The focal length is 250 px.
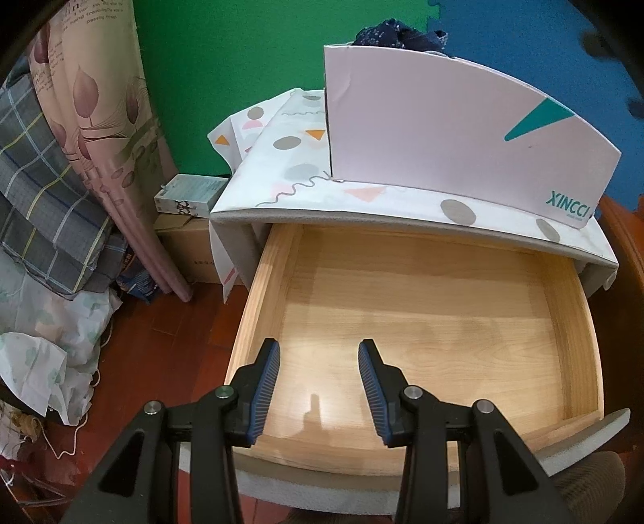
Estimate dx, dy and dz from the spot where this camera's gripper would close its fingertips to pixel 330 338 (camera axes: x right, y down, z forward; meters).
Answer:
(0.013, 0.031, 0.136)

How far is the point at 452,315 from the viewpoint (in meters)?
0.269

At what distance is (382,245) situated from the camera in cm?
33.5

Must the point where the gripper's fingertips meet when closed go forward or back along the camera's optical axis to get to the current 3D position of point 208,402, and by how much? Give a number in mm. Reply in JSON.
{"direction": "back", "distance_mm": 61}

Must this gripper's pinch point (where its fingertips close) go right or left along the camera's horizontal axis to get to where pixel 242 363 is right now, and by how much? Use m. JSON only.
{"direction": "left", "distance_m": 0.060}

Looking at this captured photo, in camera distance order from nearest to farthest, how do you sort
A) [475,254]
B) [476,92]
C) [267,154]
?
[476,92], [267,154], [475,254]

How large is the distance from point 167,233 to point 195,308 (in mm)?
246

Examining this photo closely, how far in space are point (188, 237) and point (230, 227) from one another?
40.4 centimetres

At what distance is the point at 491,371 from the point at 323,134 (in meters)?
0.341

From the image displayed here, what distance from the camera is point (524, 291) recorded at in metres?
0.274

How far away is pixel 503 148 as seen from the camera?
0.133 m

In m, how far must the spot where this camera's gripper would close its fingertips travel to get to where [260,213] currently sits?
0.112

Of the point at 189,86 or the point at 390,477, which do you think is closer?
the point at 390,477

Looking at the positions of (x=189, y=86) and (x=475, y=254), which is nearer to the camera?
(x=475, y=254)

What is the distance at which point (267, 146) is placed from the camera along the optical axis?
246 millimetres

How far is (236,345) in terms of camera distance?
195mm

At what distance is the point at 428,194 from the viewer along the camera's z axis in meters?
0.183

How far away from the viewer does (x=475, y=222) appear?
16.3 cm

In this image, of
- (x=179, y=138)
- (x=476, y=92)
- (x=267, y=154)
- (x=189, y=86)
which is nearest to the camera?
(x=476, y=92)

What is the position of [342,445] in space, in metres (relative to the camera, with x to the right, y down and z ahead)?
(0.024, 0.163, 0.201)

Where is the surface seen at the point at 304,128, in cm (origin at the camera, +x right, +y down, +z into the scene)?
(-1.7, -18.6, 26.9)

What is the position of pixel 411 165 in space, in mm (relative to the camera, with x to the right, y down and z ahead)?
(74, -89, 172)

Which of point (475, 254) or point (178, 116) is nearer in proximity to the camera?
point (475, 254)

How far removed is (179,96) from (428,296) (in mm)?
672

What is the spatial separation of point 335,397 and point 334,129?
9.49 inches

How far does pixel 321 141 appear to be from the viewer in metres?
0.245

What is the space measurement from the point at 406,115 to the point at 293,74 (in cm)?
42.2
